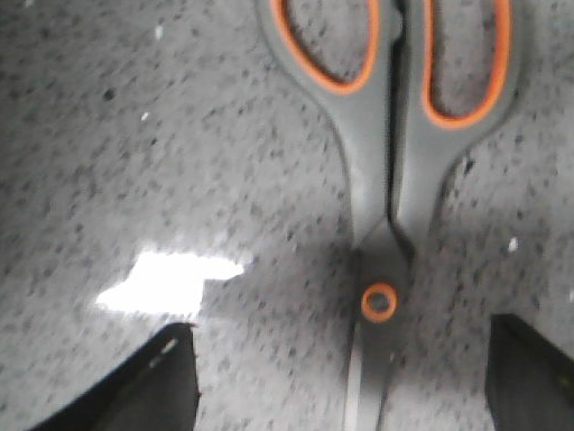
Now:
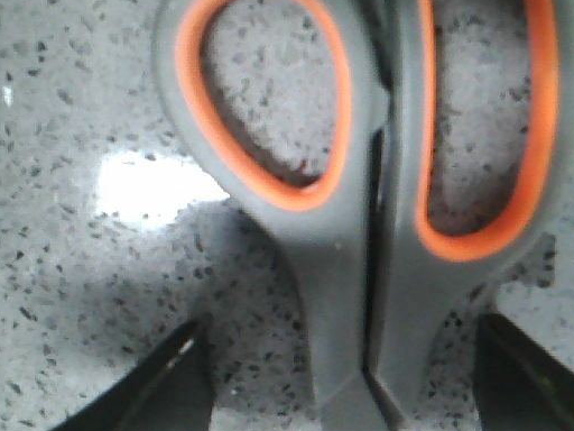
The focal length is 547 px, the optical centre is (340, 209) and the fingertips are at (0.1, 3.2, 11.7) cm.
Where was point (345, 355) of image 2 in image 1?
[375, 203]
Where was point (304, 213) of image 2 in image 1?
[347, 96]
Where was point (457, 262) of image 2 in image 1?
[451, 130]
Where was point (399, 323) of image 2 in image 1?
[412, 176]
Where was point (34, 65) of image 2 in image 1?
[177, 12]
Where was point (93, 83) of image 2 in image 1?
[213, 23]
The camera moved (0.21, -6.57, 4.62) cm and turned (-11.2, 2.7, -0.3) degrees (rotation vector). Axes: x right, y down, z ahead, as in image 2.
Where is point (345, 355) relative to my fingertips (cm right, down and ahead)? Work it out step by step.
In image 1: (375, 203)
Lens distortion: small
Without the rotation = (375, 203) rotated by (11.2, -2.7, 0.3) degrees = (350, 95)
Parallax in y = 95 − 355 = -260 px
Pixels from centre = 95 − 209 = -114 px
Depth = (focal length × move down − pixels from centre × move ahead) ÷ parallax = (547 × (-6.57) − (-114) × 4.62) ÷ (-260) = (-3593.79 − (-526.68)) ÷ (-260) = -3067.11 ÷ (-260) = 11.8 cm
Right of the camera = (x − centre x) × depth ÷ focal length = (345 − 340) × 11.8 ÷ 547 = 0.1 cm
Down from the camera = (y − centre y) × depth ÷ focal length = (355 − 209) × 11.8 ÷ 547 = 3.1 cm
From the fingertips = (right, down, depth) − fingertips = (0.1, 3.1, 11.8) − (0.1, 3.2, 11.7) = (0.0, -0.1, 0.1) cm
Between the fingers? yes
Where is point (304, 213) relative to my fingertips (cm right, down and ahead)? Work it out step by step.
In image 1: (347, 96)
Lens distortion: small
Without the rotation = (347, 96) rotated by (11.2, -2.7, 0.3) degrees = (322, -22)
Parallax in y = -22 − 213 = -235 px
Pixels from centre = -22 − 209 = -231 px
Depth = (focal length × move down − pixels from centre × move ahead) ÷ parallax = (547 × (-6.57) − (-231) × 4.62) ÷ (-235) = (-3593.79 − (-1067.22)) ÷ (-235) = -2526.57 ÷ (-235) = 10.8 cm
Right of the camera = (x − centre x) × depth ÷ focal length = (304 − 340) × 10.8 ÷ 547 = -0.7 cm
Down from the camera = (y − centre y) × depth ÷ focal length = (213 − 209) × 10.8 ÷ 547 = 0.1 cm
From the fingertips = (right, down, depth) − fingertips = (-0.7, 0.1, 10.8) − (0.1, 3.2, 11.7) = (-0.8, -3.1, -0.9) cm
Between the fingers? no
